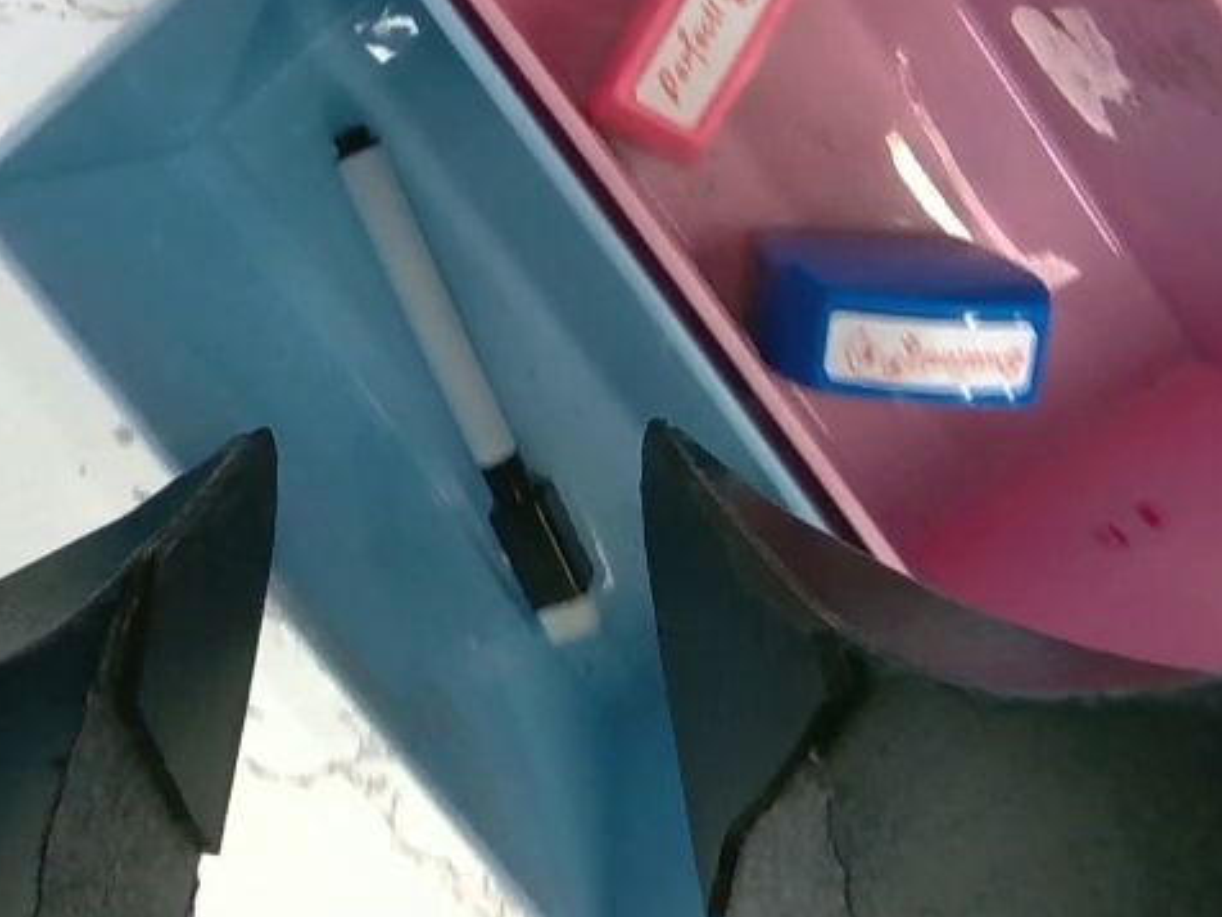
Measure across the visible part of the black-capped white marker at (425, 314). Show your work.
Actual size ~ 11.7 cm
Endpoints: (337, 137), (586, 636)
Apparent size = sqrt((586 - 337)**2 + (636 - 137)**2) = 558 px
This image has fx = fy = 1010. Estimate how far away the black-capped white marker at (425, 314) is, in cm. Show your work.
Distance = focal length * actual size / apparent size = 1010 * 11.7 / 558 = 21.2 cm
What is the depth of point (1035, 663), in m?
0.07
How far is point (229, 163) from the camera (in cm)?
20.8
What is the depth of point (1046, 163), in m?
0.19
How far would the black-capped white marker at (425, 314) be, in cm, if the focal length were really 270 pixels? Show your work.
Distance = focal length * actual size / apparent size = 270 * 11.7 / 558 = 5.7 cm
